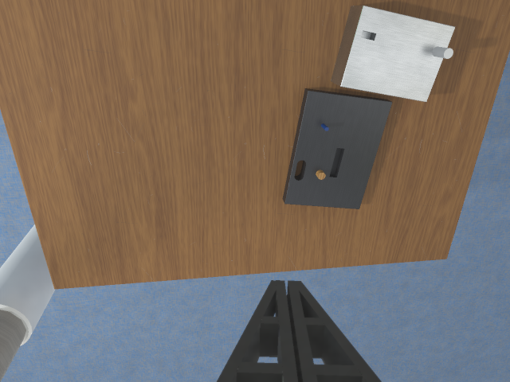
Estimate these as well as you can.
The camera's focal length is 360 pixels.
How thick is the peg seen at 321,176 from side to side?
1.0 centimetres
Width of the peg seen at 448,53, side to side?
1.1 centimetres
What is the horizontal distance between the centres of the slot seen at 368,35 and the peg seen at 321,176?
17.1 centimetres
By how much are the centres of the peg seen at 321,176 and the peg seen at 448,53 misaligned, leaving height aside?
19.0 centimetres
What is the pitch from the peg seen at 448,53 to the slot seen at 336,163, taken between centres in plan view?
16.6 centimetres
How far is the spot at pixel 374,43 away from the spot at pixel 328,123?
10.2 centimetres
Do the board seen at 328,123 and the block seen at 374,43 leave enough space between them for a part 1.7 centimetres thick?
no
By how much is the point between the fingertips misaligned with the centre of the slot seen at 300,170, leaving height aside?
13.0 centimetres
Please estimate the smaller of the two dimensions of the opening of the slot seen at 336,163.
1.1 centimetres
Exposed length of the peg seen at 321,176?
0.9 centimetres
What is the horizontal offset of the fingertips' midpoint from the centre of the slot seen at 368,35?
16.6 centimetres
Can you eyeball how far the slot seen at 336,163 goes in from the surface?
0.9 centimetres
